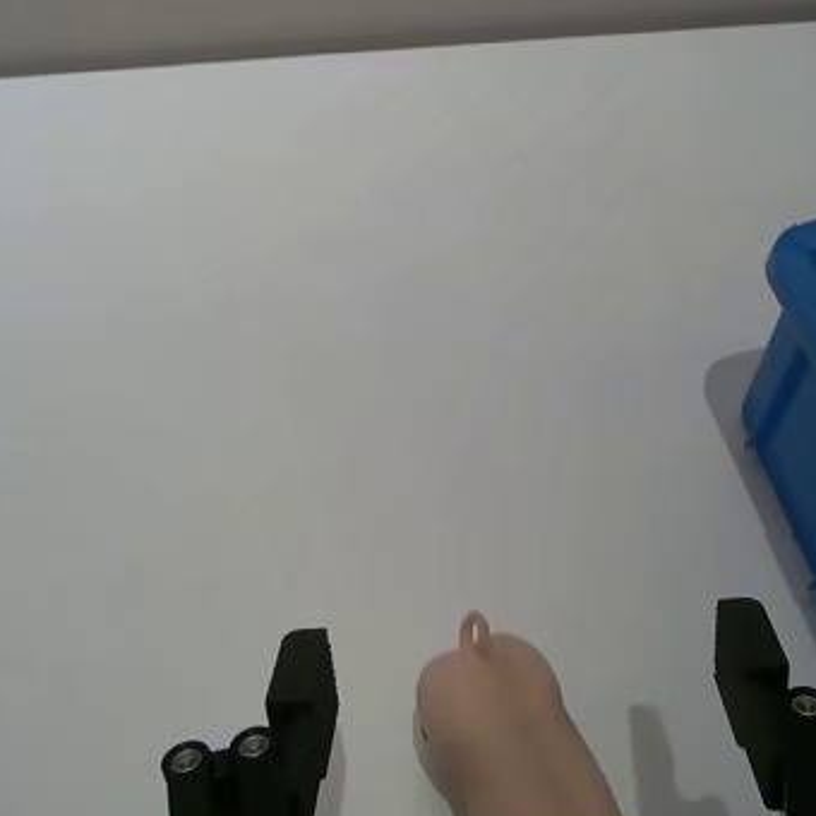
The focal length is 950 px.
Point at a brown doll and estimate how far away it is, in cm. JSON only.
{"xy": [507, 759], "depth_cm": 19.8}
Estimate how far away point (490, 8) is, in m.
0.376
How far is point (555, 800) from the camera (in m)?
0.190
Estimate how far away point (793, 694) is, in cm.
15.4
